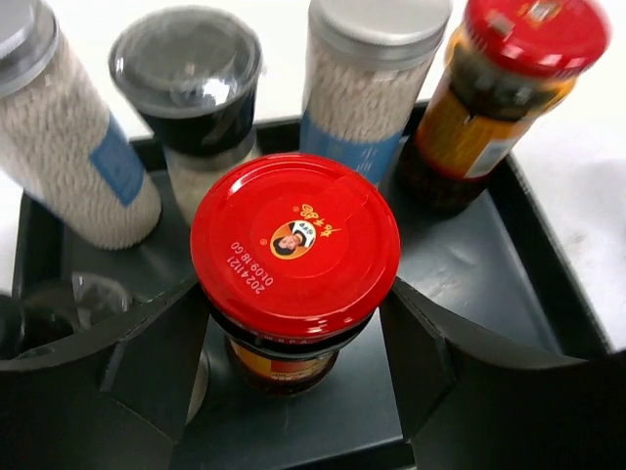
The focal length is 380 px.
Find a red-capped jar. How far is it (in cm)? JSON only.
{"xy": [296, 239], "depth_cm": 11.4}
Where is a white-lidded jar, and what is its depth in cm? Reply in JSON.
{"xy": [373, 48], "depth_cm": 14.5}
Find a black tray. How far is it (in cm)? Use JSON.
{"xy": [490, 263], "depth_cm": 26.9}
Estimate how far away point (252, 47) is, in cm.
16.1
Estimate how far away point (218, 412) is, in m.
0.220
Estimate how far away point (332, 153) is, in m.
0.205
